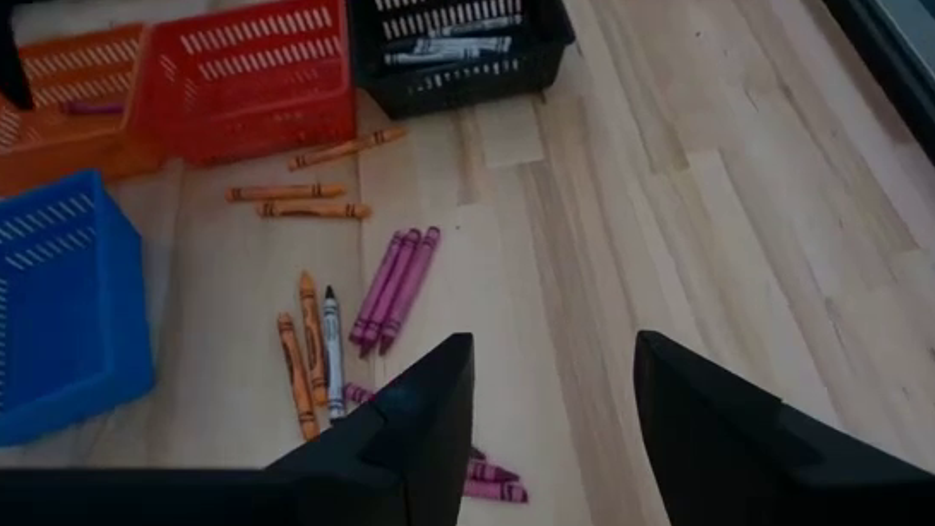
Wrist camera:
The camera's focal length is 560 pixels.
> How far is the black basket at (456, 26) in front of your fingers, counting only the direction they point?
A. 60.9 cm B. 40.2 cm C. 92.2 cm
B
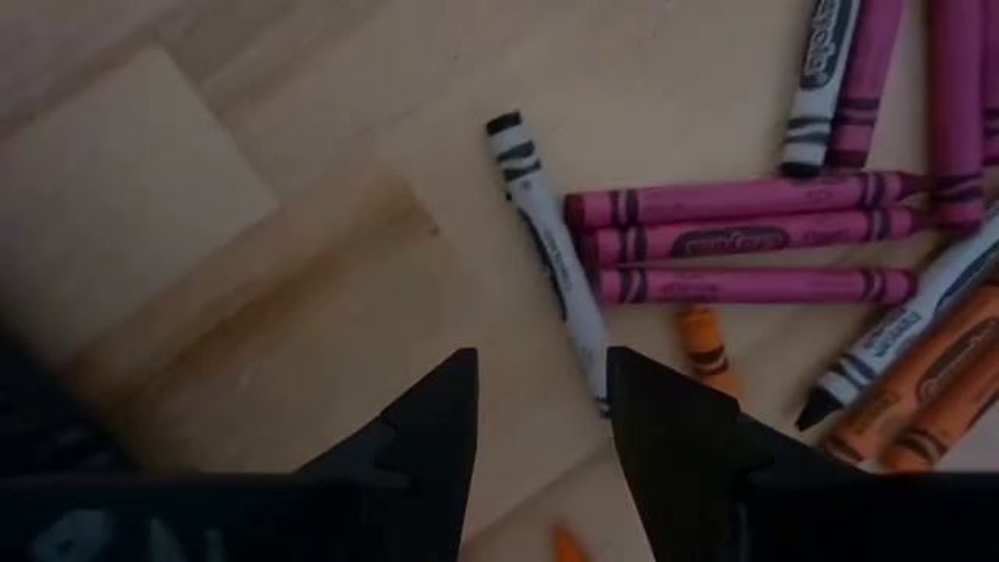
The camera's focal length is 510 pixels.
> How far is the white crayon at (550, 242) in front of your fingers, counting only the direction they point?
1.5 cm.
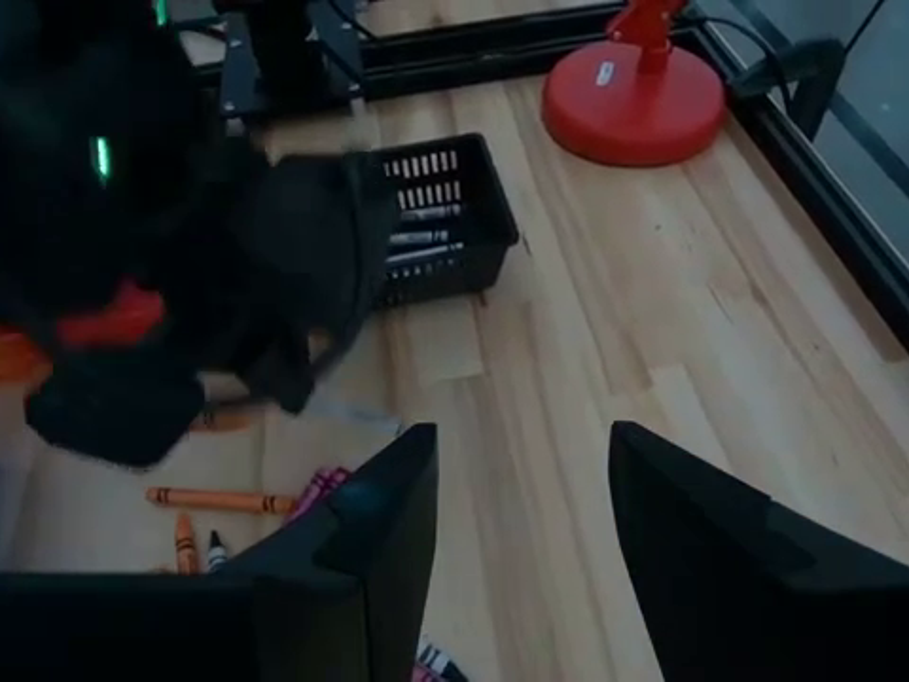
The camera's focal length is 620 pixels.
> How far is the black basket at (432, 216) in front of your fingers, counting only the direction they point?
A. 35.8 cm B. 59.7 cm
A
